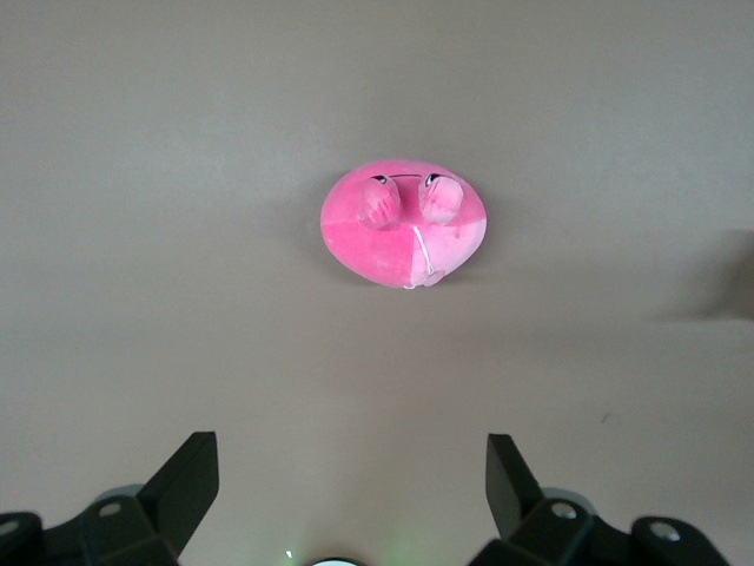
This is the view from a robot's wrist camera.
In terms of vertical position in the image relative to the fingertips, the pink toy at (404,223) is further up.
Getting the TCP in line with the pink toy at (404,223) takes 1.4 inches to the right and 4.0 inches up.
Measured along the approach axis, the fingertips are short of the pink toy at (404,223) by 12.7 inches.
